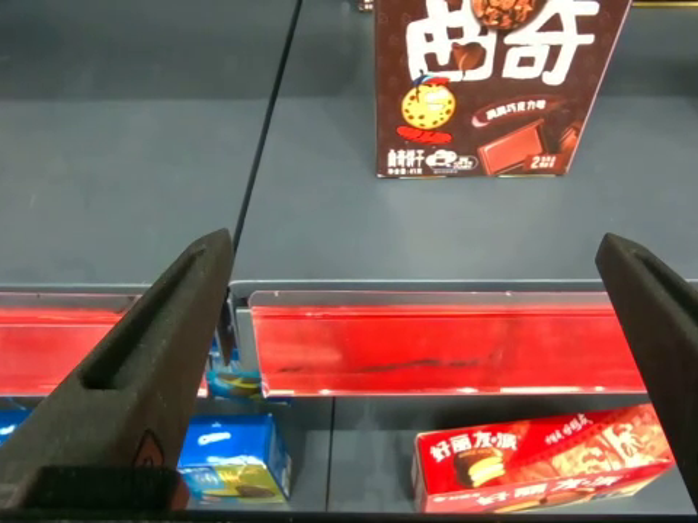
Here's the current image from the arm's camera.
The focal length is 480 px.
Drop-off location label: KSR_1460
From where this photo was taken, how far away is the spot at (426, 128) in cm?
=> 19.7
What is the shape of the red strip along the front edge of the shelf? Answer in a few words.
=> A long, flat rectangle
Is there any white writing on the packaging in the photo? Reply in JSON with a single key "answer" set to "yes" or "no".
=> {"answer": "yes"}
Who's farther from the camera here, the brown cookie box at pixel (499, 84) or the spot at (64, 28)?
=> spot at (64, 28)
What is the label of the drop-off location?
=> The drop-off location is labelled KSR_1460.
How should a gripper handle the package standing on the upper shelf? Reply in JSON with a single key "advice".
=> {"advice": "Grip it gently by its sides, because a thin carton can be crushed and its contents broken."}
